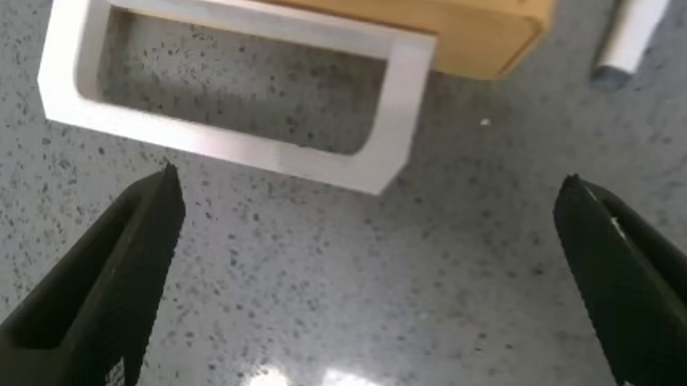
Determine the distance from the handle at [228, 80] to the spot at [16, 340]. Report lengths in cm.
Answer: 17.6
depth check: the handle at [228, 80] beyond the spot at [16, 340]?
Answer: Yes
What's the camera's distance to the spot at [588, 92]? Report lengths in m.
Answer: 0.224
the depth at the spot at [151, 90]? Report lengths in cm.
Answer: 23.8
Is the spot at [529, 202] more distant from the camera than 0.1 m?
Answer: Yes
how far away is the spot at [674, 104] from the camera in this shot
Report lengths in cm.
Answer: 22.1
